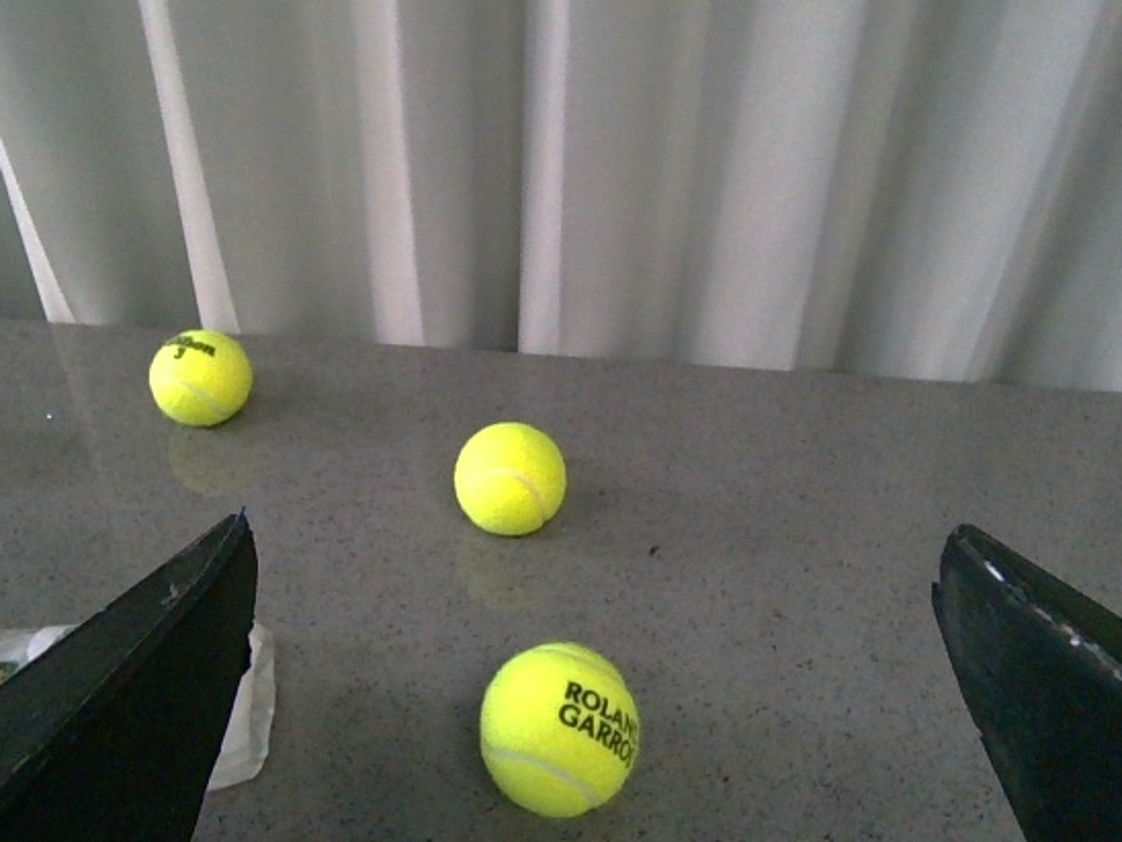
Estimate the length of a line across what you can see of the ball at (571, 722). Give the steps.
Actual size: about 6.4 cm
Edge pixels: (488, 765), (629, 694)
Apparent size = sqrt((629 - 488)^2 + (765 - 694)^2) = 158 px
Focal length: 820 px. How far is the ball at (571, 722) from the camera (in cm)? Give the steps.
Distance from the camera = focal length * actual size / apparent size = 820 * 6.4 / 158 = 33.2 cm
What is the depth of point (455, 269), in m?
0.68
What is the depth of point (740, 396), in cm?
64.9
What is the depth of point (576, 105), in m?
0.58
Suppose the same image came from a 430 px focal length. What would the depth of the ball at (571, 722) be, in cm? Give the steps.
Distance from the camera = focal length * actual size / apparent size = 430 * 6.4 / 158 = 17.4 cm
